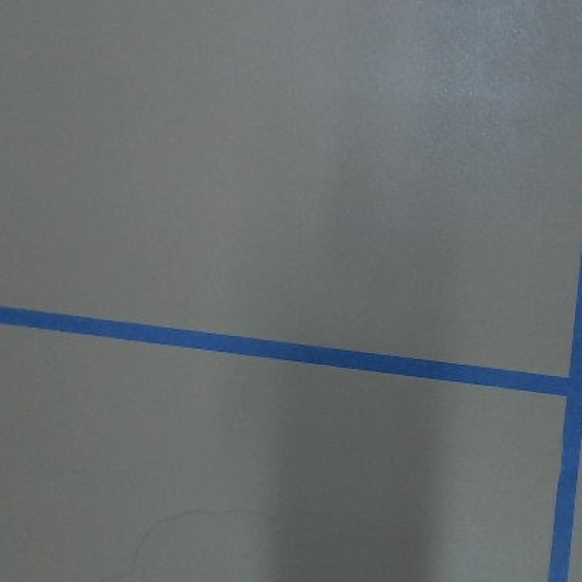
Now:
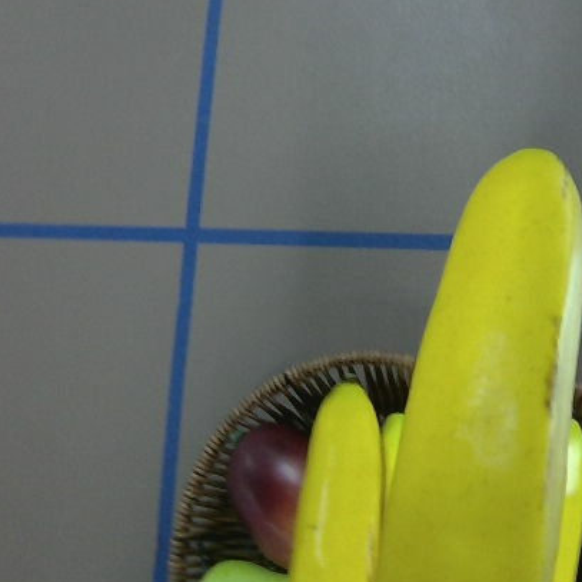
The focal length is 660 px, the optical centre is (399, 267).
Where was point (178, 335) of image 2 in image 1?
[559, 513]
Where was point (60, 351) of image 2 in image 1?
[400, 519]
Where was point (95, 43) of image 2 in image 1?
[439, 126]
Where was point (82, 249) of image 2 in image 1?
[427, 390]
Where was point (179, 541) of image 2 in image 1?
out of view
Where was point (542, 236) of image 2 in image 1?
out of view
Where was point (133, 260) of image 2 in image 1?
[497, 412]
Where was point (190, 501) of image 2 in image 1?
out of view
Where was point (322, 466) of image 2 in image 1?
out of view
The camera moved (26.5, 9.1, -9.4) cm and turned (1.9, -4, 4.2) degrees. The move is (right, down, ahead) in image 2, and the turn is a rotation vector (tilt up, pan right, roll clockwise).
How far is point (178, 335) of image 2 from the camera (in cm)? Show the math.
Same point in image 1: (559, 513)
Lens distortion: small
Corrected for the turn = (559, 513) rotated by (-1.9, 4, -4.2) degrees = (630, 529)
Shift in x = 630 - 178 = 452 px
Pixels from centre = 630 - 399 = 231 px
Depth = (focal length * move right - pixels from centre * move ahead) / shift = (660 * 26.5 - 231 * (-9.4)) / 452 = (17490 - (-2171.4)) / 452 = 19661.4 / 452 = 43.5 cm
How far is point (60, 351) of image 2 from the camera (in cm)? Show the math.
Same point in image 1: (400, 519)
Lens distortion: small
Corrected for the turn = (400, 519) rotated by (-1.9, 4, -4.2) degrees = (466, 543)
Shift in x = 466 - 60 = 406 px
Pixels from centre = 466 - 399 = 67 px
Depth = (focal length * move right - pixels from centre * move ahead) / shift = (660 * 26.5 - 67 * (-9.4)) / 406 = (17490 - (-629.8)) / 406 = 18119.8 / 406 = 44.6 cm
